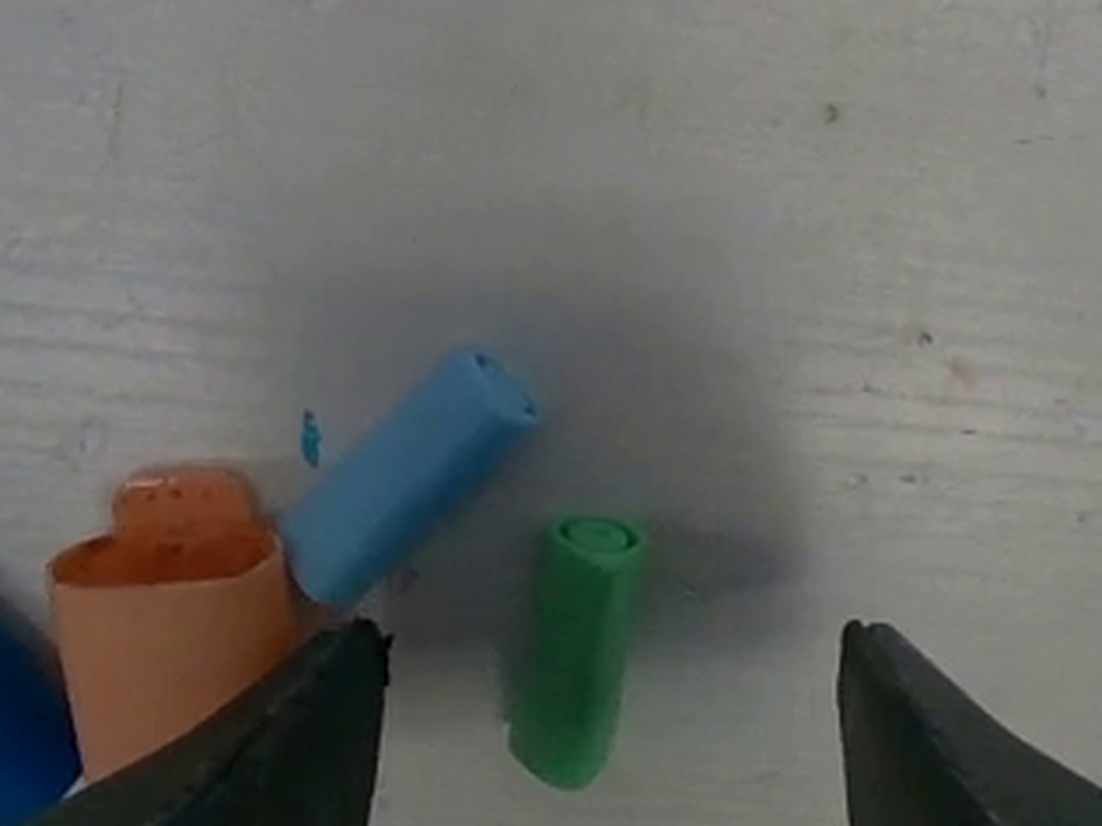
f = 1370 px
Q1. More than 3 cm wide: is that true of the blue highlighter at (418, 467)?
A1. no

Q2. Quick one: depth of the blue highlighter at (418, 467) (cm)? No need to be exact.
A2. 15 cm

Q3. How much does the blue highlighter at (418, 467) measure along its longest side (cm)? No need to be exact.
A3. 3 cm

